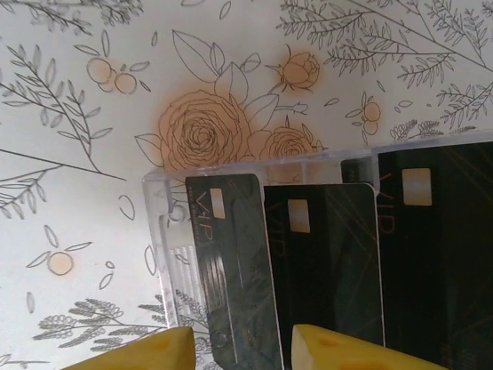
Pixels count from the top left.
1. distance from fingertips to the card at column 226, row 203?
approx. 4.7 cm
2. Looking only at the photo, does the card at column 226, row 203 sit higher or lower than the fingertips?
higher
